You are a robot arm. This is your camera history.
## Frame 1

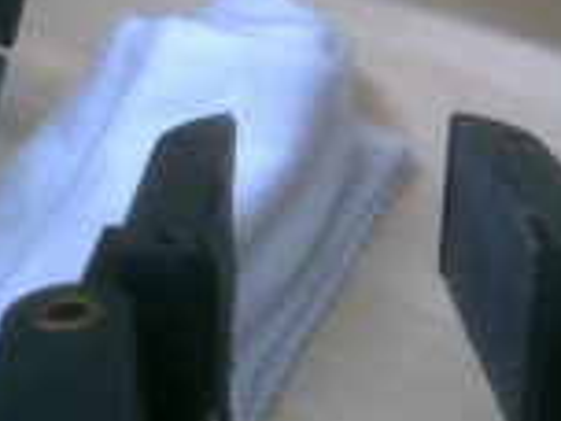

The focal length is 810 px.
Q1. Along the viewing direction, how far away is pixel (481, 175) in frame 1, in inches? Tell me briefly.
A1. About 3 in from the camera.

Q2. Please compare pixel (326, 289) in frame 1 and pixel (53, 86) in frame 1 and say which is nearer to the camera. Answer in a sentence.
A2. Pixel (326, 289) in frame 1 is closer.

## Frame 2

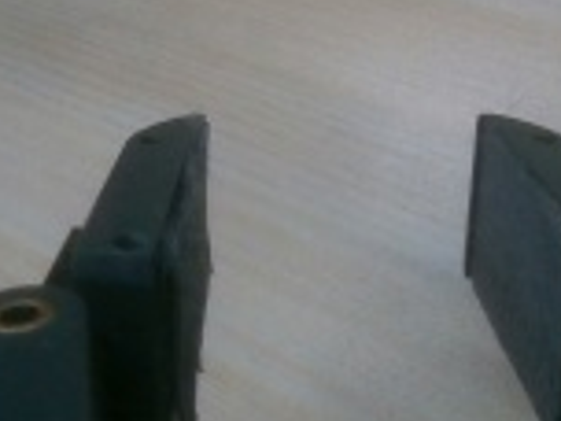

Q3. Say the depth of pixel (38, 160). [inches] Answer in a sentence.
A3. It's 7 in away.

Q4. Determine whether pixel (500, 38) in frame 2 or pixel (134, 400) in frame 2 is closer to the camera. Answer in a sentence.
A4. It looks like pixel (134, 400) in frame 2 is nearer.

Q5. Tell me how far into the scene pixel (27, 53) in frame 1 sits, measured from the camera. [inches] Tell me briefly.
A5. 9 in, roughly.

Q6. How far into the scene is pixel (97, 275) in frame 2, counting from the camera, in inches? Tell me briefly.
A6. Depth: 3 in.

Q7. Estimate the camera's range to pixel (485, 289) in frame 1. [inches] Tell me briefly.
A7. 3 in from the camera.

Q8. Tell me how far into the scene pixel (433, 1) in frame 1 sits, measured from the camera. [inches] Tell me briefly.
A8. Approximately 7 in.

